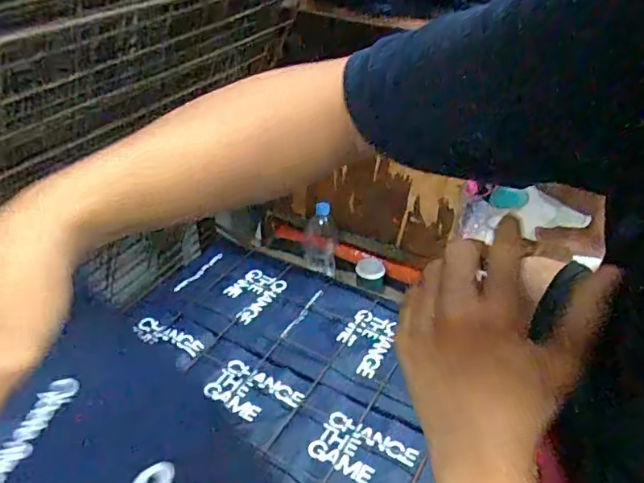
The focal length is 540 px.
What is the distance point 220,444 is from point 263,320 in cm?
27.8

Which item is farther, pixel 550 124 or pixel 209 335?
pixel 209 335

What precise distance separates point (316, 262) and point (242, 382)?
1.808 ft

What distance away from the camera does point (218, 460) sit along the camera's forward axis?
2.608 ft

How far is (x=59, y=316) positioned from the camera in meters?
0.256

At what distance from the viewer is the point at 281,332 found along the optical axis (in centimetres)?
102.1

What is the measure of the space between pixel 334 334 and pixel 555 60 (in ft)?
2.288

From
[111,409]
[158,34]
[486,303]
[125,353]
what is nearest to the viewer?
[486,303]

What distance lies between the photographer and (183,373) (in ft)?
3.028

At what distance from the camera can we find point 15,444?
0.275 meters

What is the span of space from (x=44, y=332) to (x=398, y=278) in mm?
1251

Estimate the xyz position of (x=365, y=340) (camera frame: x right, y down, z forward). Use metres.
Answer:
(0.079, 0.183, 1.005)

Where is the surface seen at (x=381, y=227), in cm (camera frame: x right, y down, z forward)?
(15.7, -3.7, 144.9)

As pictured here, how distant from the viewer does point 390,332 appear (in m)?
1.035

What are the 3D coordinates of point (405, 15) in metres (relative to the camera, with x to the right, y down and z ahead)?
(0.148, -0.400, 0.965)

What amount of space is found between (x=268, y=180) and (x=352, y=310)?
736 mm

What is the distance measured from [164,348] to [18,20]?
62.4 cm

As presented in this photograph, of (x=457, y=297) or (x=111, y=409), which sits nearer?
(x=457, y=297)

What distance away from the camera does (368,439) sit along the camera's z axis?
843mm

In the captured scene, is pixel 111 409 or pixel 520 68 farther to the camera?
pixel 111 409

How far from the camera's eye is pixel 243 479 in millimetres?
776

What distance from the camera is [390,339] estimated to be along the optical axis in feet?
3.302

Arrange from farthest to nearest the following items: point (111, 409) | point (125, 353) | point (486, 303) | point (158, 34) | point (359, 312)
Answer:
1. point (359, 312)
2. point (125, 353)
3. point (111, 409)
4. point (158, 34)
5. point (486, 303)
